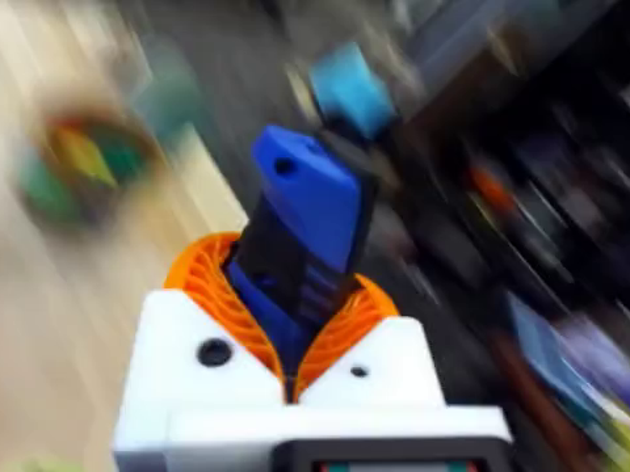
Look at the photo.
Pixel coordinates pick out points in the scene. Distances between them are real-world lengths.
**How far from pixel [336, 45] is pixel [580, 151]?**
378.0 centimetres

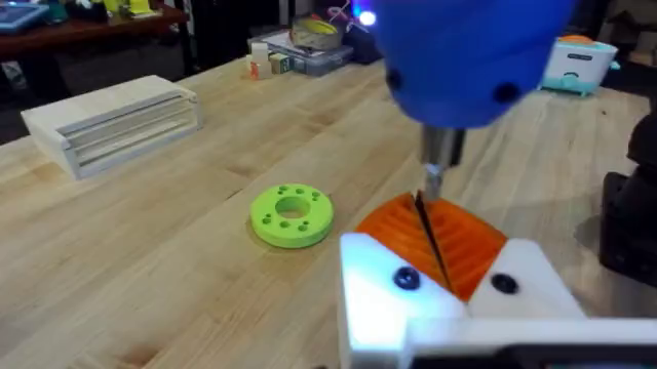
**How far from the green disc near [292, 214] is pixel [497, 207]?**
24.7 centimetres

